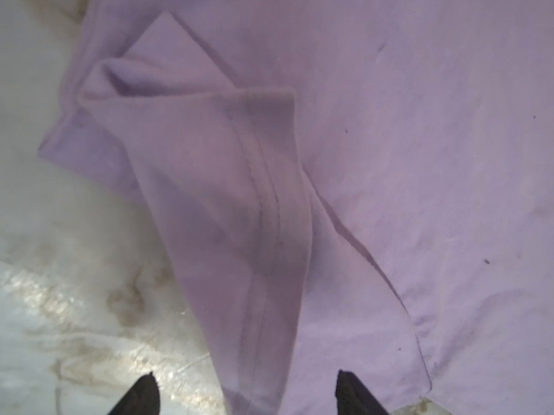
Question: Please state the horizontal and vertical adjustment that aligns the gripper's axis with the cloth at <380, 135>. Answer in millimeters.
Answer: 62 mm right and 64 mm up

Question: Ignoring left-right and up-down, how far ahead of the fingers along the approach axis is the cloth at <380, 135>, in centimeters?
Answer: about 7.3 cm

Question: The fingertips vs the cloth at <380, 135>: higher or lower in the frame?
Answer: lower

